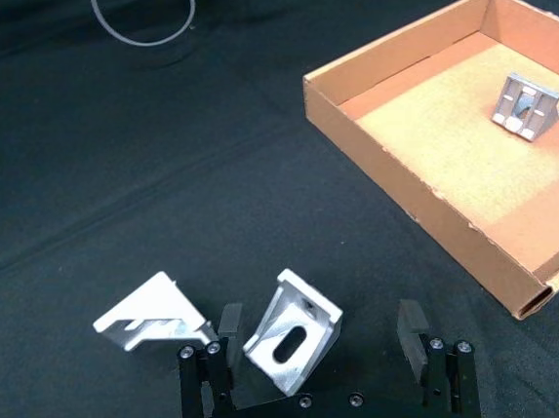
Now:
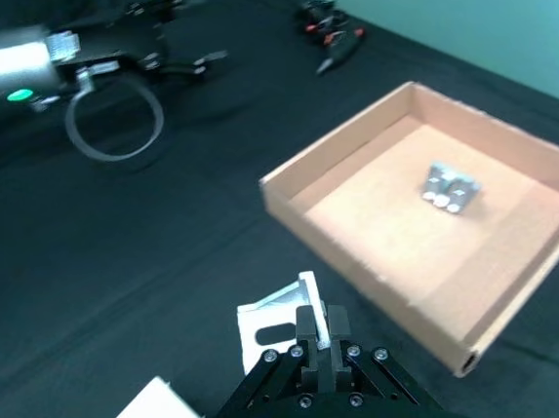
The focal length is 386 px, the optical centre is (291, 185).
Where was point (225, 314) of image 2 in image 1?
[247, 218]
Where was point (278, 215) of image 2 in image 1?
[319, 122]
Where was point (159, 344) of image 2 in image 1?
[173, 242]
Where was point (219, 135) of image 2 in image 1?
[258, 36]
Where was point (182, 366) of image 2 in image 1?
[197, 267]
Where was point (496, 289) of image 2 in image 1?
out of view
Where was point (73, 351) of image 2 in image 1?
[82, 238]
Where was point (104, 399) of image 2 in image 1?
[110, 289]
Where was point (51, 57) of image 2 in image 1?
out of view
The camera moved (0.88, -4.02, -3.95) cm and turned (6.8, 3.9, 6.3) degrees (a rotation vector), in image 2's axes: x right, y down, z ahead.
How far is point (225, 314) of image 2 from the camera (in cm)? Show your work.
In image 1: (247, 218)
Lens distortion: small
With the camera's turn undone = (247, 218) rotated by (-6.8, -3.9, -6.3) degrees = (226, 272)
Shift in y = 272 - 314 = -42 px
Pixels from centre = 272 - 185 = 87 px
Depth = (focal length × move down - pixels from centre × move ahead) / shift = (386 × (-4.02) - 87 × (-3.95)) / (-42) = (-1551.72 - (-343.65)) / (-42) = -1208.07 / (-42) = 28.8 cm
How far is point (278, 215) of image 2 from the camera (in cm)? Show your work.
In image 1: (319, 122)
Lens distortion: small
With the camera's turn undone = (319, 122) rotated by (-6.8, -3.9, -6.3) degrees = (288, 167)
Shift in y = 167 - 215 = -48 px
Pixels from centre = 167 - 185 = -18 px
Depth = (focal length × move down - pixels from centre × move ahead) / shift = (386 × (-4.02) - (-18) × (-3.95)) / (-48) = (-1551.72 - 71.1) / (-48) = -1622.82 / (-48) = 33.8 cm
